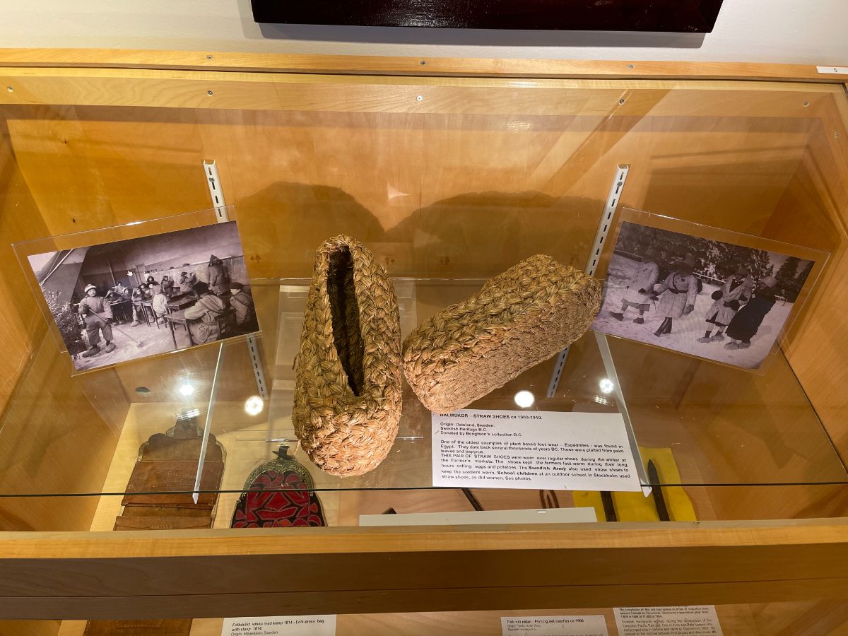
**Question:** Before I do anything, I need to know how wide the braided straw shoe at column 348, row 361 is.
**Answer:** About 11.3 cm

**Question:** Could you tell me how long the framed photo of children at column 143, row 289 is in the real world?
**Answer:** About 26.0 cm

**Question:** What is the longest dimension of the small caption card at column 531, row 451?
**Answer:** About 22.7 cm

